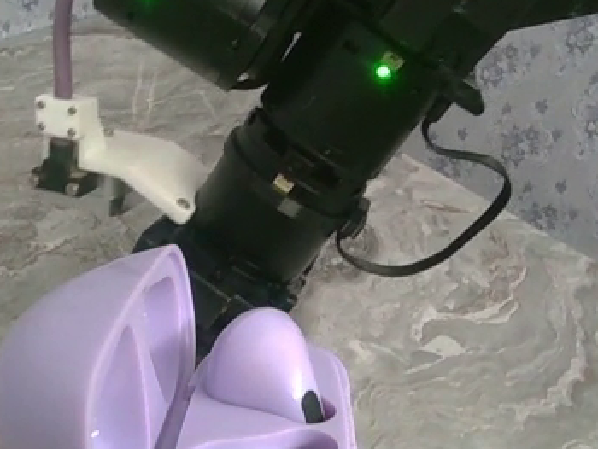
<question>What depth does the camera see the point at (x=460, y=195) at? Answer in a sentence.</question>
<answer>It's about 67.4 centimeters away.</answer>
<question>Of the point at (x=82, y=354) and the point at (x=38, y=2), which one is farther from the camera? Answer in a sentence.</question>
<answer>The more distant is the point at (x=38, y=2).</answer>
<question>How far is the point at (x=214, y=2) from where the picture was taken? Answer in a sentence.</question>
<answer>That's 22.7 centimeters.</answer>
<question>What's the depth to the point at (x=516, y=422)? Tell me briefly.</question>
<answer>Approximately 45.9 centimeters.</answer>
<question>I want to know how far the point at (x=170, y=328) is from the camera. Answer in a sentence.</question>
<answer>It's roughly 8.7 centimeters from the lens.</answer>
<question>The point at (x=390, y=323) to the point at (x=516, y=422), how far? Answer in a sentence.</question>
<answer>It comes to 10.9 centimeters.</answer>
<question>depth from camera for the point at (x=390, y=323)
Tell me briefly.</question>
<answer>50.0 centimeters or so.</answer>
